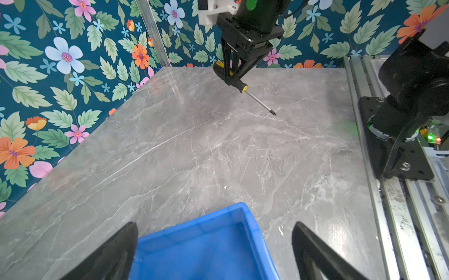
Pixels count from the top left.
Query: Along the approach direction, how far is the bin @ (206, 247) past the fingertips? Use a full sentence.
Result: The approach-axis offset between the TCP and the bin @ (206, 247) is 8.8 cm.
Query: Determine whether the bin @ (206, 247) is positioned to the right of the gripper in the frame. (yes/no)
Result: No
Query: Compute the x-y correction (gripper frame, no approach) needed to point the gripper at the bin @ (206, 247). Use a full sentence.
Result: The alignment correction needed for the bin @ (206, 247) in the end effector's frame is 1.7 cm to the left and 16.4 cm down.
